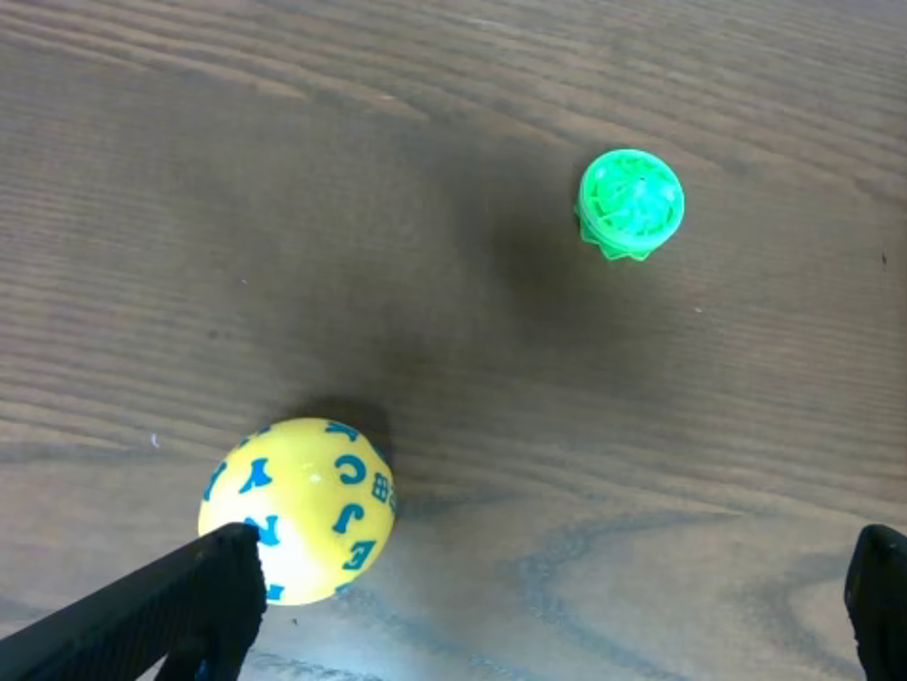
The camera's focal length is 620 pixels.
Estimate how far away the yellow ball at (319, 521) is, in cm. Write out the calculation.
True span ≈ 6.1 cm
Edges: (240, 444), (367, 568)
Apparent span = √((367 - 240)² + (568 - 444)²) = 177 px
Distance = focal length × true span / apparent span = 620 × 6.1 / 177 = 21.4 cm
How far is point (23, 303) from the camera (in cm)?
26.0
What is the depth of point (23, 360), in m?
0.254
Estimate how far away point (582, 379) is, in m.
0.291
